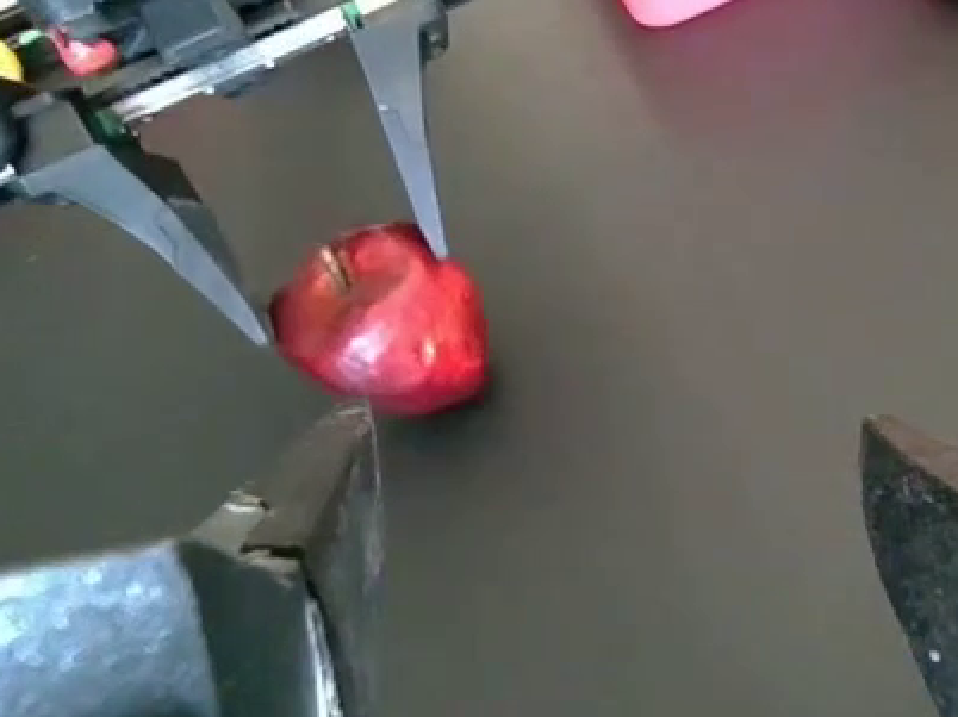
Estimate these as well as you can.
Width of the dark red apple at pixel column 377, row 320 please. Answer in a sentence.
Side to side, the width of the dark red apple at pixel column 377, row 320 is about 0.073 m.

distance camera the dark red apple at pixel column 377, row 320
Answer in a sentence.
The distance from the camera to the dark red apple at pixel column 377, row 320 is 0.251 m.

